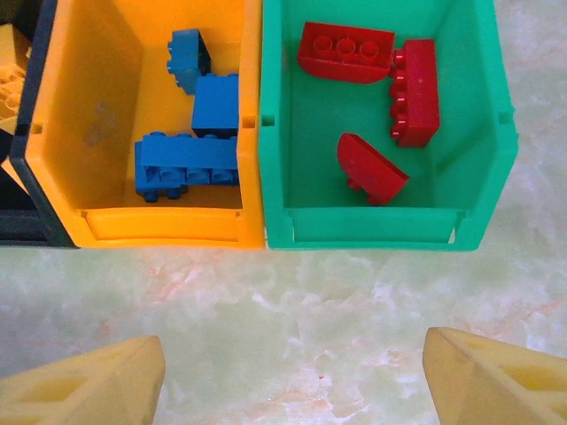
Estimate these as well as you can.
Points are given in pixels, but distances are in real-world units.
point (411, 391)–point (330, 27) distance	24.6 cm
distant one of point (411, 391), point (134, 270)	point (134, 270)
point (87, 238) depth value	20.8 cm
